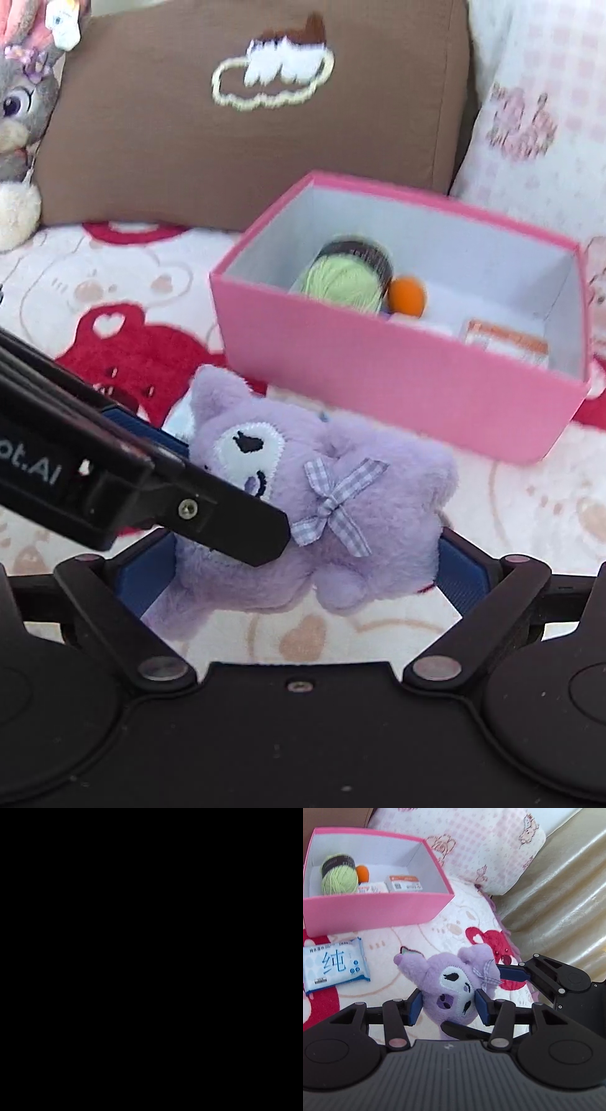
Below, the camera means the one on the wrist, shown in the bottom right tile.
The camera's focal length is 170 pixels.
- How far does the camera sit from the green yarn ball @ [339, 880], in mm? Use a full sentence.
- The distance from the camera to the green yarn ball @ [339, 880] is 236 millimetres.
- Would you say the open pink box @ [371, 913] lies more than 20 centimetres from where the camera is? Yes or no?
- Yes.
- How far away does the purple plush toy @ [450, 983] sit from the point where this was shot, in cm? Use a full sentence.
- The distance from the camera to the purple plush toy @ [450, 983] is 14.6 centimetres.
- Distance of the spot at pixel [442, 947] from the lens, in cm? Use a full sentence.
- The depth of the spot at pixel [442, 947] is 40.7 centimetres.
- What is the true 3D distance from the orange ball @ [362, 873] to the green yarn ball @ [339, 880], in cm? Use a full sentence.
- The straight-line distance between the orange ball @ [362, 873] and the green yarn ball @ [339, 880] is 9.0 centimetres.
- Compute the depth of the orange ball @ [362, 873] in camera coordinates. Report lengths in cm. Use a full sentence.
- The depth of the orange ball @ [362, 873] is 31.2 centimetres.
